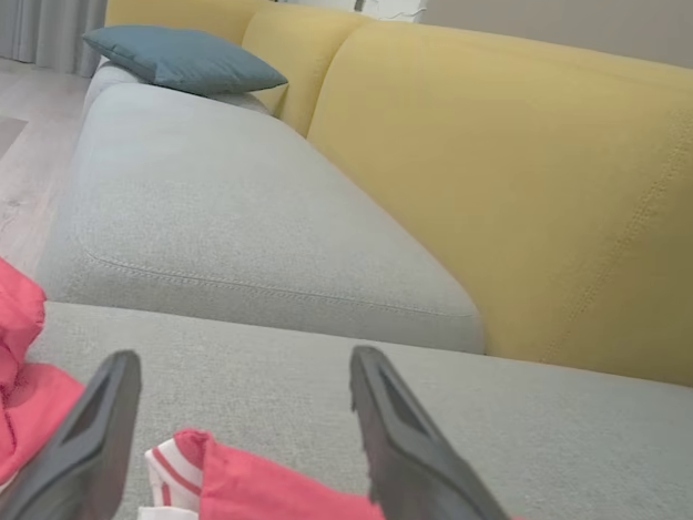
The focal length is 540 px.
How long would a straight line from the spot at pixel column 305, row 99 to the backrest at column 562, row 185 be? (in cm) 110.9 cm
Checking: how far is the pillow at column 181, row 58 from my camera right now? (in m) 1.562 m
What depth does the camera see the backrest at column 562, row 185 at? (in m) 0.761 m
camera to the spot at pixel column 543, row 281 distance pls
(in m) 0.751 m
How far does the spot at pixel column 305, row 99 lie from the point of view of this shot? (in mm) 1717 mm
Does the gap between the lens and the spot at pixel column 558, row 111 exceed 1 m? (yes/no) no
